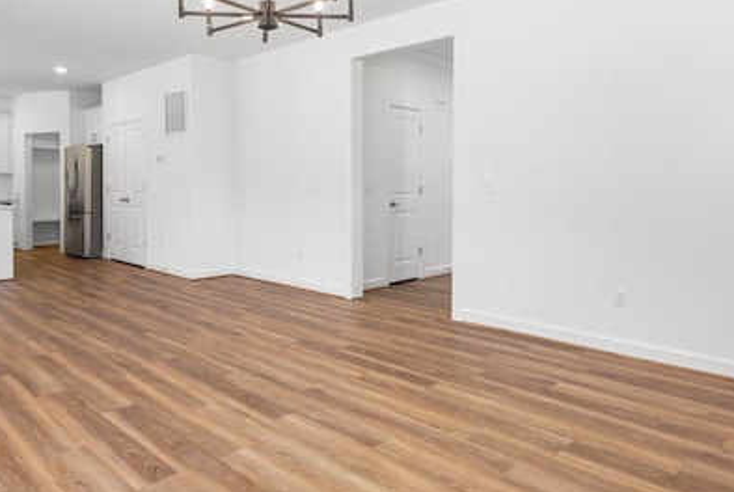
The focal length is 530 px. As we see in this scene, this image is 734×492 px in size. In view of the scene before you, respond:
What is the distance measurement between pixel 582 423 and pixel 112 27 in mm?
5277

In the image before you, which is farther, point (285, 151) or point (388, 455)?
point (285, 151)

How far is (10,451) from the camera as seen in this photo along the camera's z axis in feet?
7.52

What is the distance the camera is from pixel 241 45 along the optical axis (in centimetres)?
589

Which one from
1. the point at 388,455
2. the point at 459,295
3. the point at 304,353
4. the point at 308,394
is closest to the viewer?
the point at 388,455

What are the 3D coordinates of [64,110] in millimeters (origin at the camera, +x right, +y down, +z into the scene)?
(-5291, -2352, 8510)

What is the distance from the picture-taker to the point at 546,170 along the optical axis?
166 inches

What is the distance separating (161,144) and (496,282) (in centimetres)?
475

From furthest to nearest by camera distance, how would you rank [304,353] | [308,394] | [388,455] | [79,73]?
1. [79,73]
2. [304,353]
3. [308,394]
4. [388,455]

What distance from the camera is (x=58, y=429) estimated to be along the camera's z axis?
8.27 feet

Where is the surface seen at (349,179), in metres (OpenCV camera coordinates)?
(-0.21, -0.71, 5.50)

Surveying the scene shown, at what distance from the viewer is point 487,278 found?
15.2 feet

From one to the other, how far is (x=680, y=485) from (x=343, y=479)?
1.33 m

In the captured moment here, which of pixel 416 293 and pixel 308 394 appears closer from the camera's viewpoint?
pixel 308 394

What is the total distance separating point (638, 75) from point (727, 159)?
757 mm

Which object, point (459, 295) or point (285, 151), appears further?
point (285, 151)

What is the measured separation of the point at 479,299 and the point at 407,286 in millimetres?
1789

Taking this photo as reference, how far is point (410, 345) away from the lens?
4083 mm

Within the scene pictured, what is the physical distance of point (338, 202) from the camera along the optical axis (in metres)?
5.66

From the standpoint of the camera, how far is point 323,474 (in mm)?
2284

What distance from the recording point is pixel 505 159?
4.41m

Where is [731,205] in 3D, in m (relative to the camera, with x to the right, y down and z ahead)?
(2.20, -0.27, 3.54)

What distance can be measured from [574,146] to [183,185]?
460 centimetres
